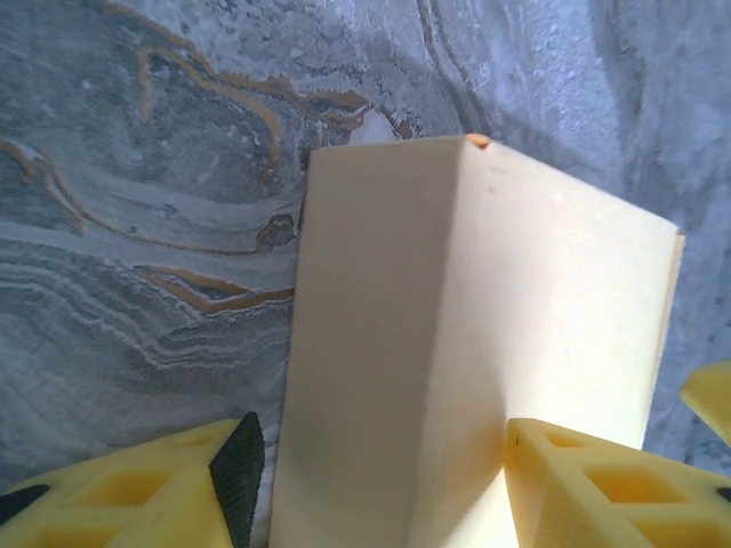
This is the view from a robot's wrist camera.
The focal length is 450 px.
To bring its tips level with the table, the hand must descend two centimetres.
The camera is eight centimetres above the table.
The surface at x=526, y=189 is four centimetres above the table.
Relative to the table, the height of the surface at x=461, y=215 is four centimetres.
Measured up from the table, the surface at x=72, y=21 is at zero centimetres.
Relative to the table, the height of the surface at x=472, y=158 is four centimetres.
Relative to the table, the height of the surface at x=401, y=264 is three centimetres.
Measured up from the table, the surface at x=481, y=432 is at four centimetres.
